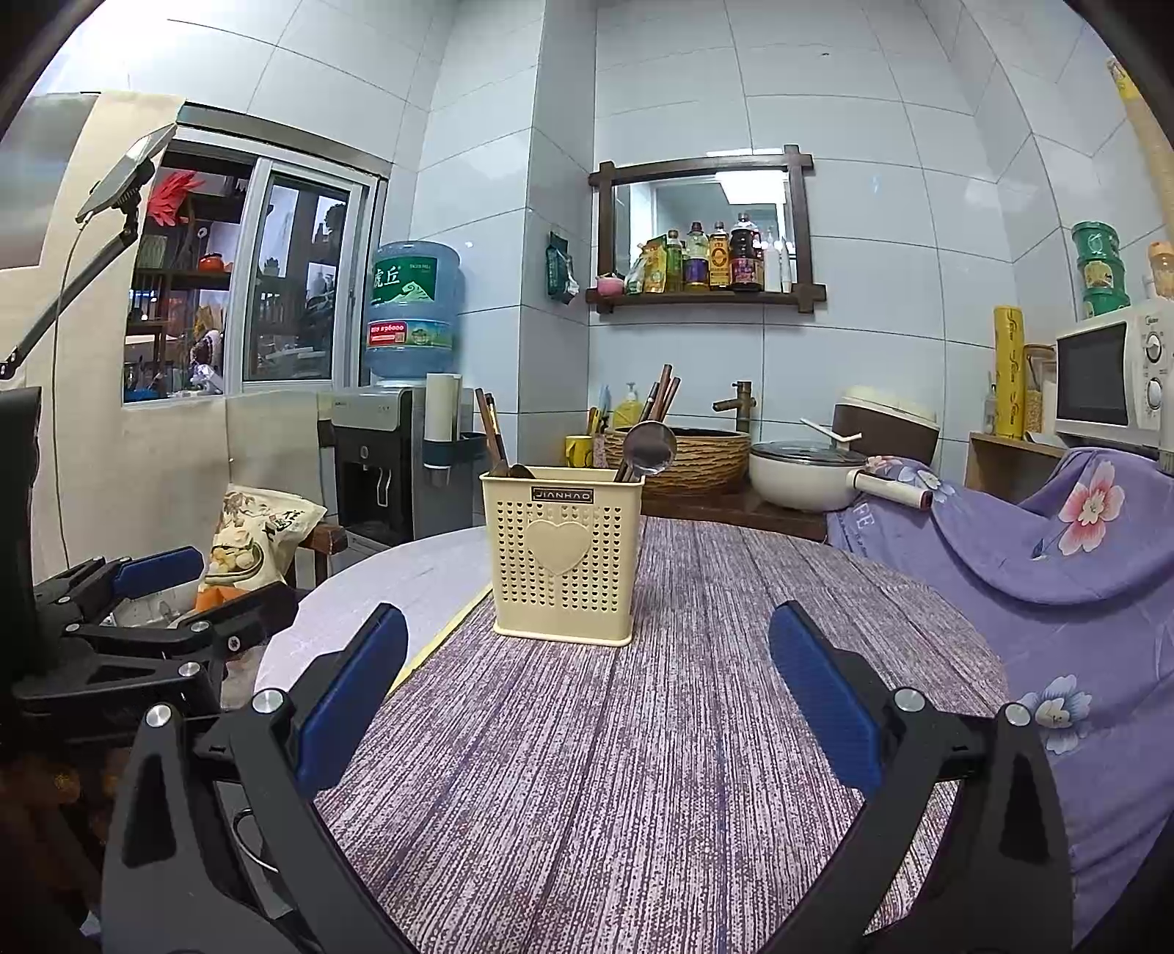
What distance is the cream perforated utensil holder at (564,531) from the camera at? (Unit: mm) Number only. 385
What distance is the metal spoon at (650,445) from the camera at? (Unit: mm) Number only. 387
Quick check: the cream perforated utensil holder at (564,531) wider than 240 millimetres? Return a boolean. False
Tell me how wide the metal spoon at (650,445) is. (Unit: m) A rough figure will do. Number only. 0.05
